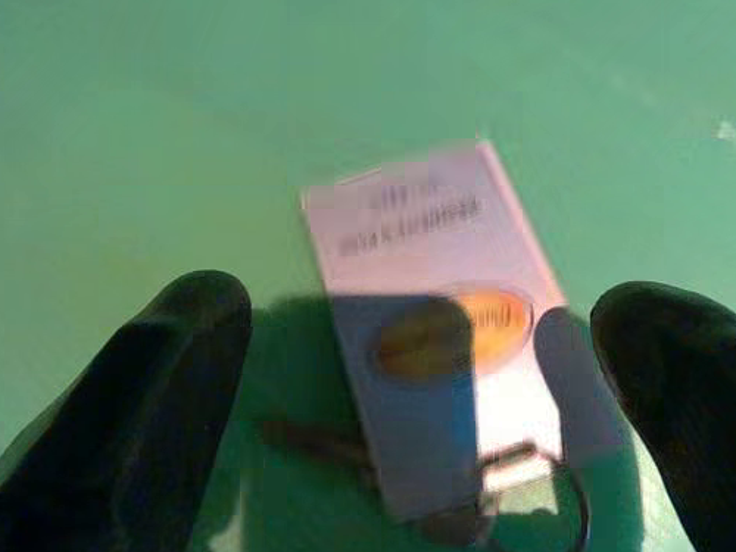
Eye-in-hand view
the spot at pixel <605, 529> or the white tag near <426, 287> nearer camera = spot at pixel <605, 529>
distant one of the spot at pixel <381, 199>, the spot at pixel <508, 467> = spot at pixel <381, 199>
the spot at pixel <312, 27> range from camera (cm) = 17
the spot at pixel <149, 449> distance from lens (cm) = 6
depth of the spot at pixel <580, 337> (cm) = 12
